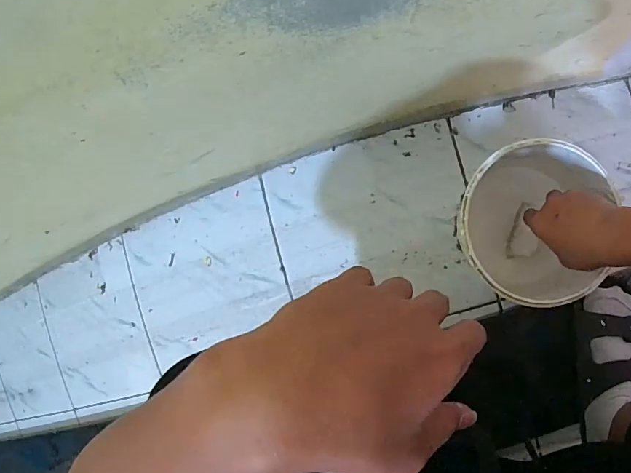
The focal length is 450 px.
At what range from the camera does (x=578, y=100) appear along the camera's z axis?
0.575 metres

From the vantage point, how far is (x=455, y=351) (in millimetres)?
189

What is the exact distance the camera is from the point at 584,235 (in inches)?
13.93

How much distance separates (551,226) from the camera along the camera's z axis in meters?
0.393

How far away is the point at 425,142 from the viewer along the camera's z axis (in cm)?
63.3

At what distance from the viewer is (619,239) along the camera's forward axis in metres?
0.315

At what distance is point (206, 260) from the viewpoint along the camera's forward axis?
730mm

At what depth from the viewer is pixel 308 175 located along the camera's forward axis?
2.241ft

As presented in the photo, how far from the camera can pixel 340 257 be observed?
2.204ft
